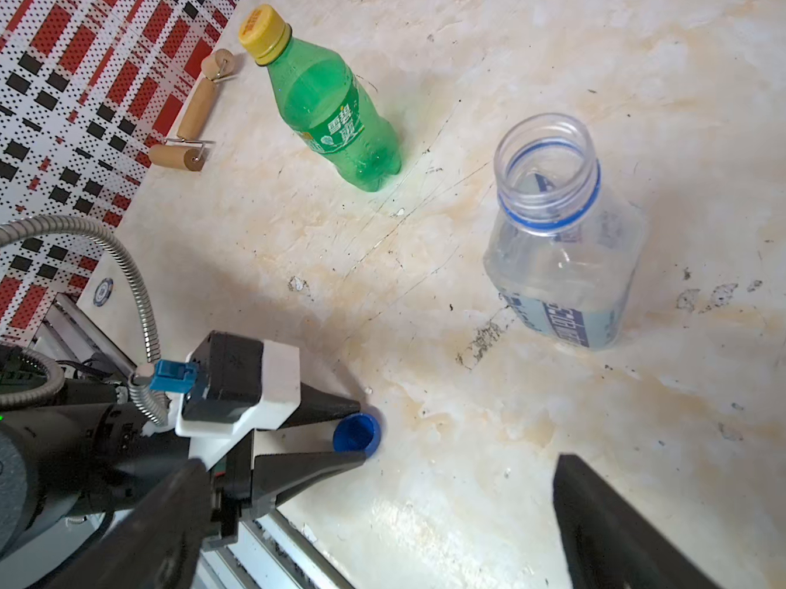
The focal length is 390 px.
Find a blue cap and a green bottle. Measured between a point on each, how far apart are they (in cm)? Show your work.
Blue cap: pixel (357, 434), depth ~ 28.7 cm
Green bottle: pixel (326, 108), depth ~ 28.4 cm
Gap in the image plane ~ 22.2 cm
Depth gap = 28.7 - 28.4 = 0.3 cm
Straight-line distance = sqrt(gap in the image plane**2 + depth gap**2) = sqrt(22.2**2 + 0.3**2) = 22.2 cm
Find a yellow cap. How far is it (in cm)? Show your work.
Location: (263, 35)
Edges: (247, 51), (281, 18)
Span in the image = sqrt((281 - 247)**2 + (51 - 18)**2) = 47 px
Physical span ~ 2.9 cm
Depth = focal length * physical span / span in the image = 390 * 2.9 / 47 = 24.1 cm
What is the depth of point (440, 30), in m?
0.40
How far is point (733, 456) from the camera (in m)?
0.19
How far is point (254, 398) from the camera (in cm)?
17.3
